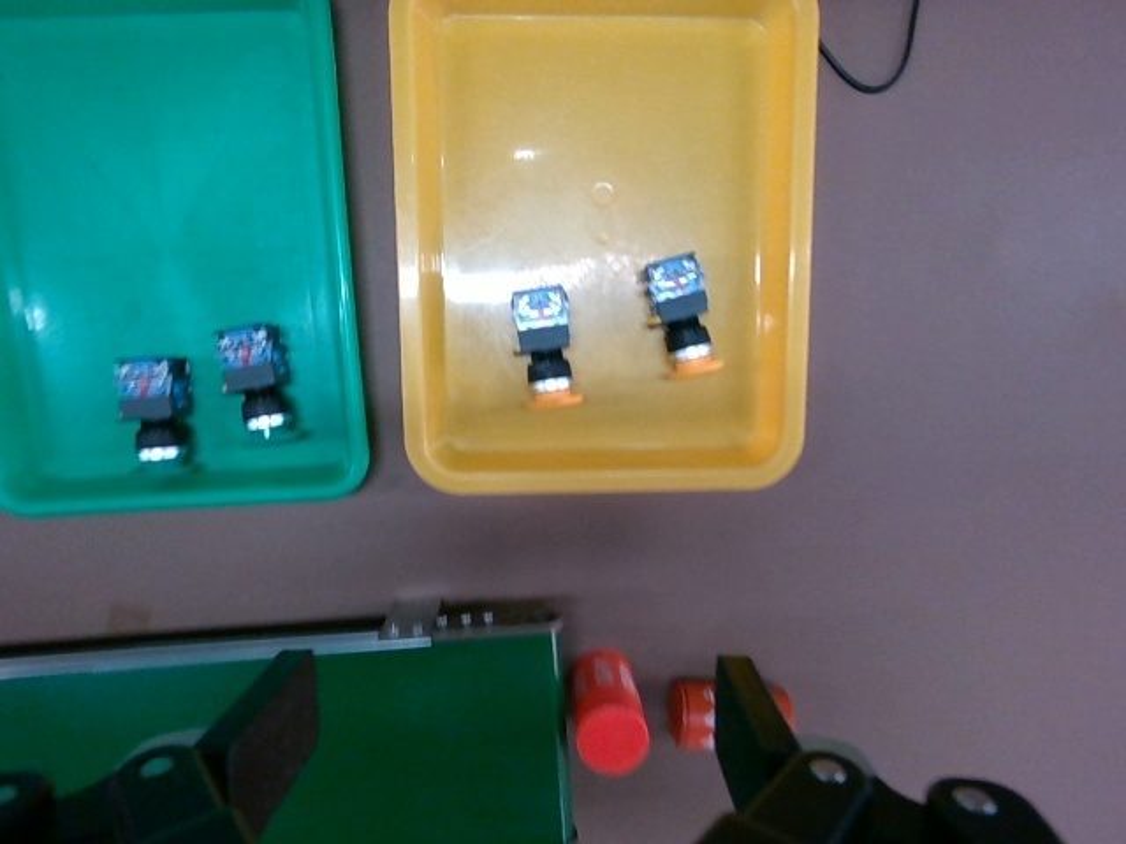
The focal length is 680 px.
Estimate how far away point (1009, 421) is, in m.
0.489
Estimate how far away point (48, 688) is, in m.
0.412
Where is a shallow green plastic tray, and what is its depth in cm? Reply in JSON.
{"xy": [173, 211], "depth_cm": 44.4}
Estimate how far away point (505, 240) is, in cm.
45.6
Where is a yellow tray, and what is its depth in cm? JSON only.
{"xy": [584, 141], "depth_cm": 44.9}
